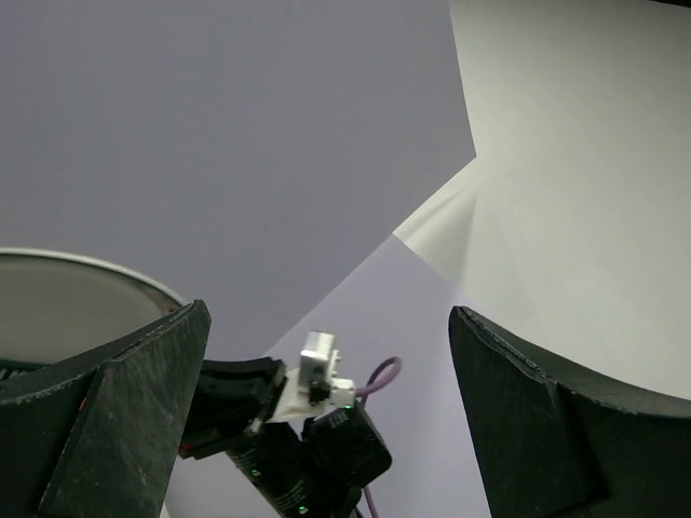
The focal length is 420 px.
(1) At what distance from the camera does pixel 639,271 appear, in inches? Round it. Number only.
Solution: 39
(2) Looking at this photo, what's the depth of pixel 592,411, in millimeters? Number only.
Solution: 62
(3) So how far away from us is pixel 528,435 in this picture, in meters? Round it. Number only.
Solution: 0.08
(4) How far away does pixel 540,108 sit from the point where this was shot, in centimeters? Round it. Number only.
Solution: 136
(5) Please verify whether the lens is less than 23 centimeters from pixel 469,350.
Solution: Yes.
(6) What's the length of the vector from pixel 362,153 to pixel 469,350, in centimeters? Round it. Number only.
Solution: 87
